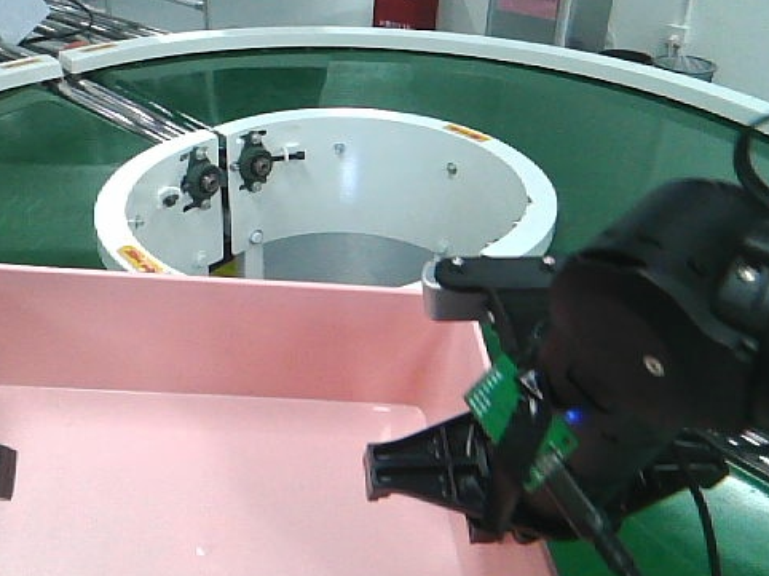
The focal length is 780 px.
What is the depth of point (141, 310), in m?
0.496
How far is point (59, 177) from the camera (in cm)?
121.7
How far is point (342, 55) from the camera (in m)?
1.844
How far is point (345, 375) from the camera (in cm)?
53.9
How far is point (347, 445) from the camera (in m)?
0.521
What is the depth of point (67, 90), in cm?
165.6
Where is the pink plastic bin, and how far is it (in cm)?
(171, 428), 51.4 cm
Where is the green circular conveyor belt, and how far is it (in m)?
(21, 181), 1.194 m
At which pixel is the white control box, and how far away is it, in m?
(2, 0), 1.995 m
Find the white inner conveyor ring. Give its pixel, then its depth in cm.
(348, 193), 140.8 cm
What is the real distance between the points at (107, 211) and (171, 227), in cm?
20.8
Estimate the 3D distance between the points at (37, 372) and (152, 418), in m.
0.083
